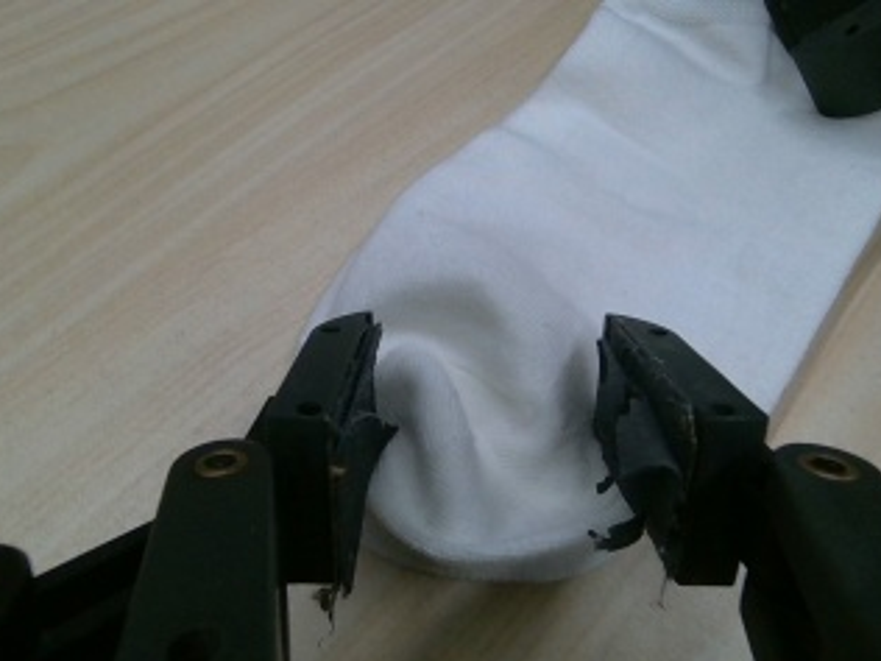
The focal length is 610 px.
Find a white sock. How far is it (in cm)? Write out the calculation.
Pixel: (664, 199)
Endpoints: (502, 125), (770, 409)
Size in the image = √((770 − 502)² + (409 − 125)²) = 390 px
Real size ≈ 8.4 cm
Distance = focal length × real size ÷ size in the image = 610 × 8.4 ÷ 390 = 13.1 cm
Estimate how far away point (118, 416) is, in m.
0.113
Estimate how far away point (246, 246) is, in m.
0.133
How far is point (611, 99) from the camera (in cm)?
15.0
